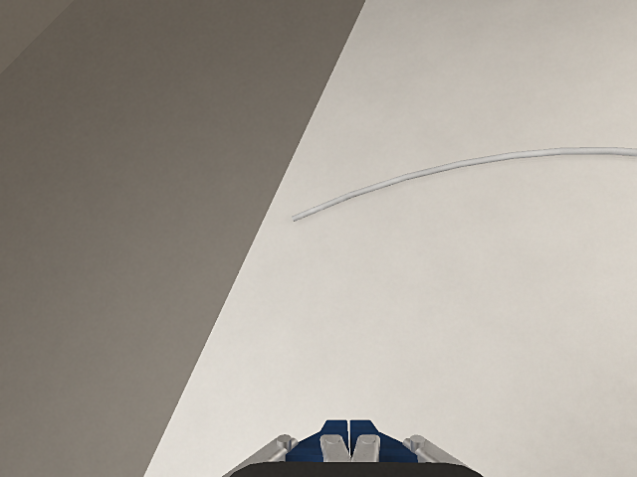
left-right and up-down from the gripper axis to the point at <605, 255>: Right 20.5 centimetres; up 4.5 centimetres.
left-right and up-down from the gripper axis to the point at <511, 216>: Right 15.1 centimetres; up 7.5 centimetres.
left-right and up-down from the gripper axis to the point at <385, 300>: Right 4.0 centimetres; up 0.1 centimetres.
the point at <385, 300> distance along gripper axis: 22.2 centimetres.
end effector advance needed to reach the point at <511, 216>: 23.3 centimetres.
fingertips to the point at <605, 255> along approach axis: 18.7 centimetres.
